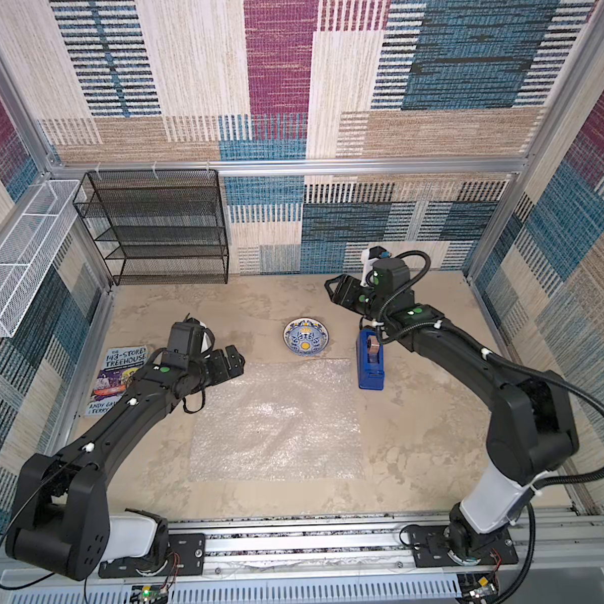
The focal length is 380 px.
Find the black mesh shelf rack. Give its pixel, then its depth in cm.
(154, 227), 113.4 cm
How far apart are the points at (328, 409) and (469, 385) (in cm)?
43.0
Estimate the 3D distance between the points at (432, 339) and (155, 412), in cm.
44.4
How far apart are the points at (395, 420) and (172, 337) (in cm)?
58.3
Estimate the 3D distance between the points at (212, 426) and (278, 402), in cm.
16.9
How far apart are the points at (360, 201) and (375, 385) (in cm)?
51.0
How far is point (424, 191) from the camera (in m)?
1.049
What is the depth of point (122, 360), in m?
1.017
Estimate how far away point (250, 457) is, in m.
0.867
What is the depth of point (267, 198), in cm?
105.7
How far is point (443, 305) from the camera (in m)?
1.155
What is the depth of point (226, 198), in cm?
105.4
